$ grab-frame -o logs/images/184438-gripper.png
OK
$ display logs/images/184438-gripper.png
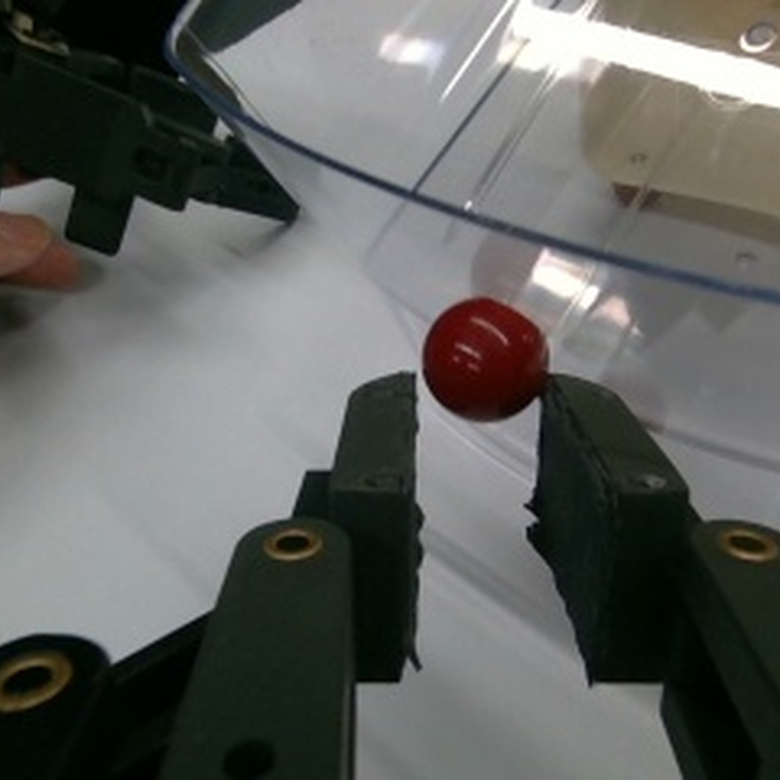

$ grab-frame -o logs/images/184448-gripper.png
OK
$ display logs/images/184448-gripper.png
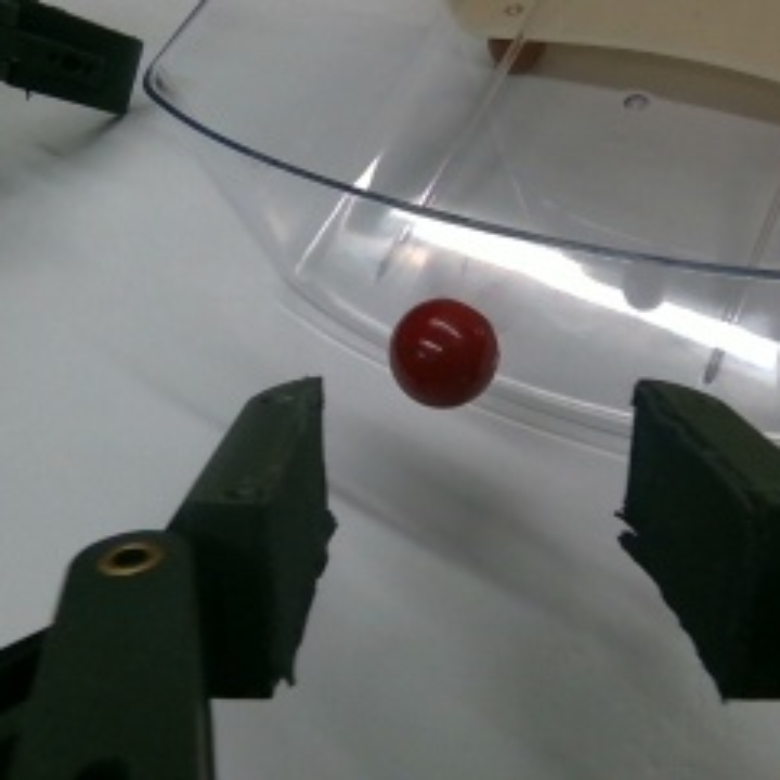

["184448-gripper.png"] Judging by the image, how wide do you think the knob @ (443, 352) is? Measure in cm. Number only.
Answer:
1.7
